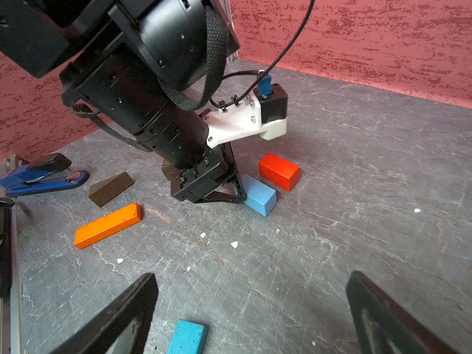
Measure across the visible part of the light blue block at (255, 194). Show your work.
True size ≈ 3.6 cm
Edges: (249, 206), (263, 183)
Size in the image = √((263 − 249)² + (206 − 183)²) = 27 px
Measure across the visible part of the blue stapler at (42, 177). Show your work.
True size ≈ 6.4 cm
Edges: (40, 158), (44, 192)
Size in the image = √((44 − 40)² + (192 − 158)²) = 34 px
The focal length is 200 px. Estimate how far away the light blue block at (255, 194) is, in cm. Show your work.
Depth = focal length × true size ÷ size in the image = 200 × 3.6 ÷ 27 = 26.7 cm
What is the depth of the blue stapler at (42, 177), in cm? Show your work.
Depth = focal length × true size ÷ size in the image = 200 × 6.4 ÷ 34 = 37.6 cm
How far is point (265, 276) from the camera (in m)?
0.232
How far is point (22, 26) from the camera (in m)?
0.107
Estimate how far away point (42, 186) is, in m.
0.384
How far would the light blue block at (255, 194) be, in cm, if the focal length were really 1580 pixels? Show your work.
Depth = focal length × true size ÷ size in the image = 1580 × 3.6 ÷ 27 = 210.7 cm
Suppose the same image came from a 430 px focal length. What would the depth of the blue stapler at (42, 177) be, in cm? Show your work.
Depth = focal length × true size ÷ size in the image = 430 × 6.4 ÷ 34 = 80.9 cm
